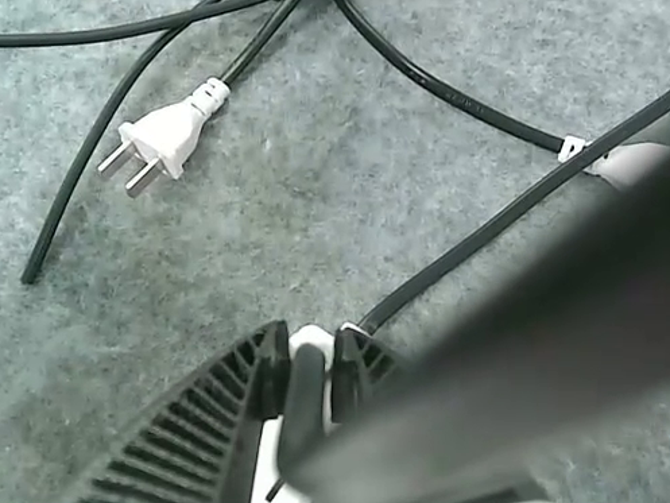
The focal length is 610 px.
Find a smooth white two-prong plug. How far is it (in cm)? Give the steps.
Pixel: (163, 138)
Edges: (153, 111), (183, 167)
Span in the image = sqrt((183 - 153)**2 + (167 - 111)**2) = 64 px
Actual span ~ 2.3 cm
Distance from the camera = focal length * actual span / span in the image = 610 * 2.3 / 64 = 21.9 cm
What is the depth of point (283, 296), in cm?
20.9
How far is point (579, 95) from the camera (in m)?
0.22
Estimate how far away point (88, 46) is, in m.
0.25
